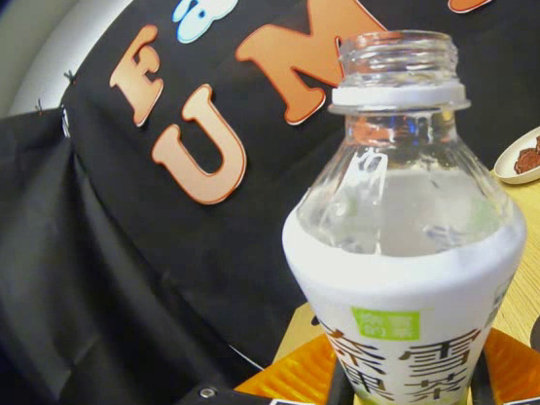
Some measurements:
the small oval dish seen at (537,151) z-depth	41.7cm
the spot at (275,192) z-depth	79.9cm
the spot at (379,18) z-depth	61.4cm
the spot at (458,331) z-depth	5.9cm
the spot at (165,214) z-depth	94.3cm
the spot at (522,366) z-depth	6.9cm
